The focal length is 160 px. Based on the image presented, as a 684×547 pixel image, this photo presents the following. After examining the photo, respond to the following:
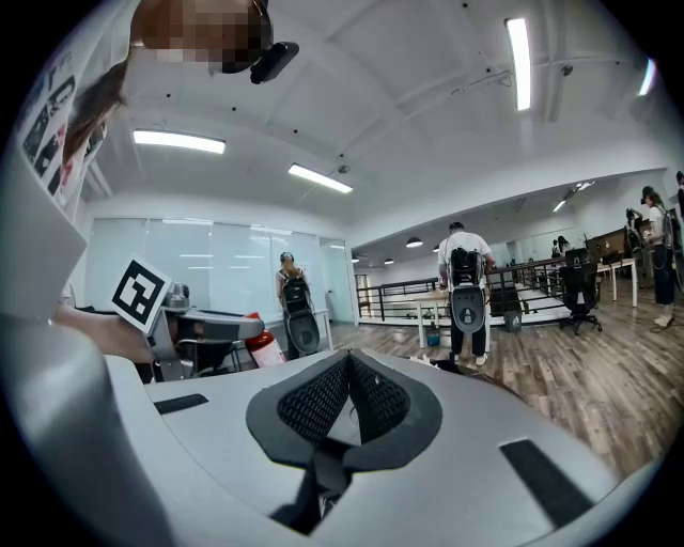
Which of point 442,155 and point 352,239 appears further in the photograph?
point 352,239

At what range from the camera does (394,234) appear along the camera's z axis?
145.51 inches

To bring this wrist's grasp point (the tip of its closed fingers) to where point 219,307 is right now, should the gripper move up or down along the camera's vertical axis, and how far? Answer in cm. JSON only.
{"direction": "down", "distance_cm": 49.8}

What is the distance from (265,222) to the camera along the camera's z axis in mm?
2913

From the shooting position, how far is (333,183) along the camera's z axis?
2.570m

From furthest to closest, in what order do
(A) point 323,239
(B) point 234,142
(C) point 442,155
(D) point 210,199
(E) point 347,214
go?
(E) point 347,214 > (A) point 323,239 > (C) point 442,155 > (D) point 210,199 > (B) point 234,142

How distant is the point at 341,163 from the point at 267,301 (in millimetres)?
3144

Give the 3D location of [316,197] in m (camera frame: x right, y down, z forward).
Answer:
(-0.848, -1.918, 3.812)

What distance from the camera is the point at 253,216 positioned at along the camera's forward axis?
9.080 feet

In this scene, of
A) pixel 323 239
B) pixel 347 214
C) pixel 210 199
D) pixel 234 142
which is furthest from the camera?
pixel 347 214

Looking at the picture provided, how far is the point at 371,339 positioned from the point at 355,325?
1306mm

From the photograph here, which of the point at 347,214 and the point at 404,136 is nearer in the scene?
the point at 404,136

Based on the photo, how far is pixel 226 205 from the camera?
2415mm

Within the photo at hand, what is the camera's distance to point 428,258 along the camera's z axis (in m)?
6.075

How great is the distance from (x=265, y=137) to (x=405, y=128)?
8.100 ft

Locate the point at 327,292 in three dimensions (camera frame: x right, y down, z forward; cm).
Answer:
(-63.6, 54.2, 444.1)

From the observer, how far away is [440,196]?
9.228ft

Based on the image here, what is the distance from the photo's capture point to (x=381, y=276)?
22.146 ft

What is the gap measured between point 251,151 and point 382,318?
455.8 cm

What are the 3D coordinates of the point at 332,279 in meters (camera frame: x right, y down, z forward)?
(-0.479, 0.181, 4.386)

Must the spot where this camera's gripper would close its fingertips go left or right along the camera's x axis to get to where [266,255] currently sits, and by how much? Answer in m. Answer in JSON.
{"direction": "left", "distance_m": 1.574}

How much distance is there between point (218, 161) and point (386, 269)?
6.302 m

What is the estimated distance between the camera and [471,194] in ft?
7.876

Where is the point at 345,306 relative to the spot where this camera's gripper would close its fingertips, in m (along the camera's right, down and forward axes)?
(-0.119, 0.852, 4.203)

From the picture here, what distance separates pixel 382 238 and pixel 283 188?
2614 millimetres

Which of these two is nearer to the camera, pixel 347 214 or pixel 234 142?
pixel 234 142

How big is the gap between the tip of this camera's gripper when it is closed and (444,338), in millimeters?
2910
